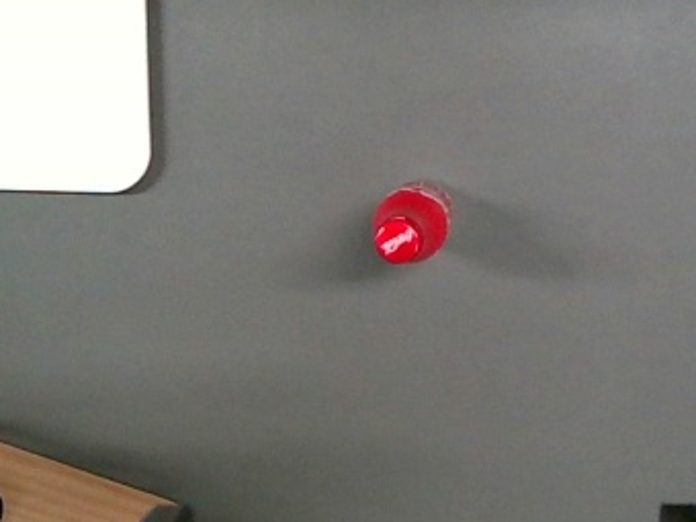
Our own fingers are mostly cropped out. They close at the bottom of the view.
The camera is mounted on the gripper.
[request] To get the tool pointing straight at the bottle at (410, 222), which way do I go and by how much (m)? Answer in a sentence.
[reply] The lateral and vertical move bringing the gripper in line with the bottle at (410, 222) is 0.03 m left and 0.03 m up.
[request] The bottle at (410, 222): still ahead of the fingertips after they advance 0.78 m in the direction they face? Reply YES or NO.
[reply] NO.
